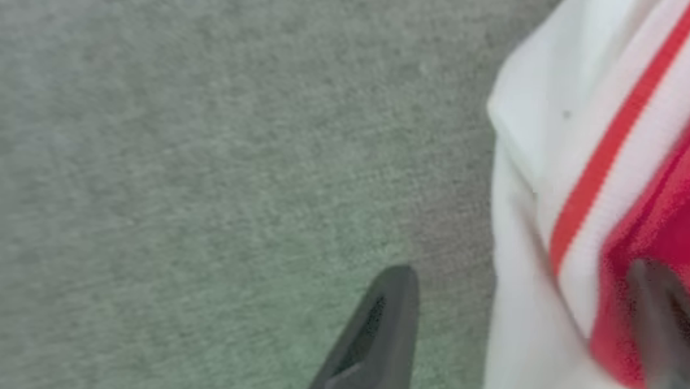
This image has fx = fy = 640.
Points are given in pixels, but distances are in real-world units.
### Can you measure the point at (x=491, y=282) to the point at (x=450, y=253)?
10 millimeters.

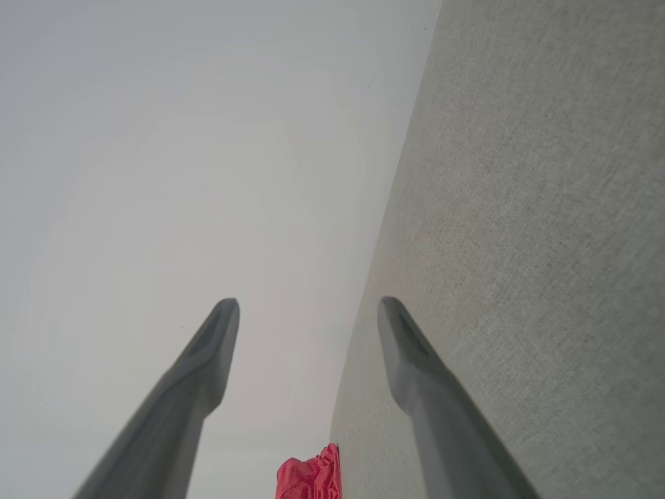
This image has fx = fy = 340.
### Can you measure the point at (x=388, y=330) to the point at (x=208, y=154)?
538 millimeters.

